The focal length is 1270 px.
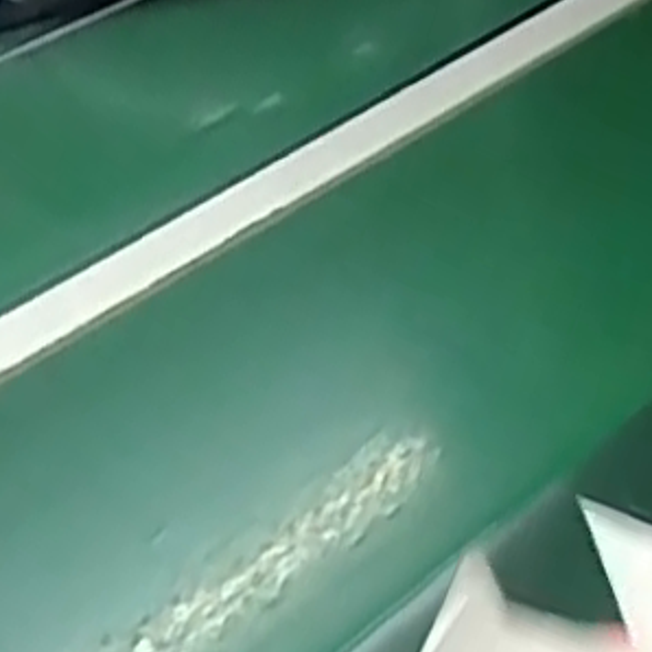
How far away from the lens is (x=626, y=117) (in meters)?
0.758

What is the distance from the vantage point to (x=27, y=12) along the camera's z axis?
2.853 feet

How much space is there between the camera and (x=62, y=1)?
87.2cm

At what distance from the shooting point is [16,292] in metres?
0.667

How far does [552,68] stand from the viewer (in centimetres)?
71.9

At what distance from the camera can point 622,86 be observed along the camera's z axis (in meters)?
0.746

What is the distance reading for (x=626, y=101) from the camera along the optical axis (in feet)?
2.467
